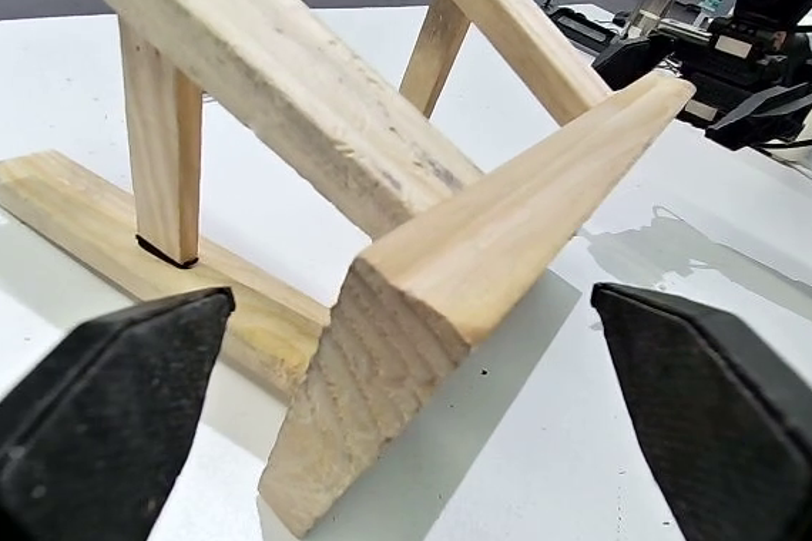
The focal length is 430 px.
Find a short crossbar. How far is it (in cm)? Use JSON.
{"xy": [160, 144], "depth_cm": 16.0}
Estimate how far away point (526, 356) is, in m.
0.245
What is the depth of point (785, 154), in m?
0.696
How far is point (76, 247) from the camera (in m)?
0.196
